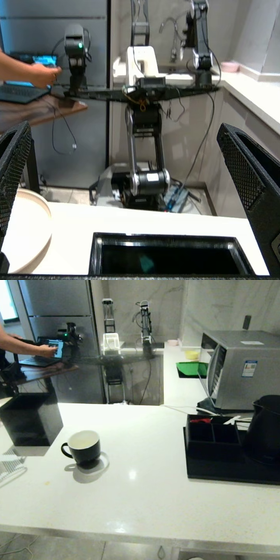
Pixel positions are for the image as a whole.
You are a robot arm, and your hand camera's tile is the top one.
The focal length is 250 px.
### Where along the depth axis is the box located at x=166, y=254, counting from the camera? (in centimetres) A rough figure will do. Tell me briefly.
The camera is 23 centimetres from the box located at x=166, y=254.

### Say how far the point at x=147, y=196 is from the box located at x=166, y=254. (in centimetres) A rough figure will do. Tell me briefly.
Around 106 centimetres.

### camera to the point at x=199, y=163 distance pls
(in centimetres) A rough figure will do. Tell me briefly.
The point at x=199, y=163 sits about 187 centimetres away.

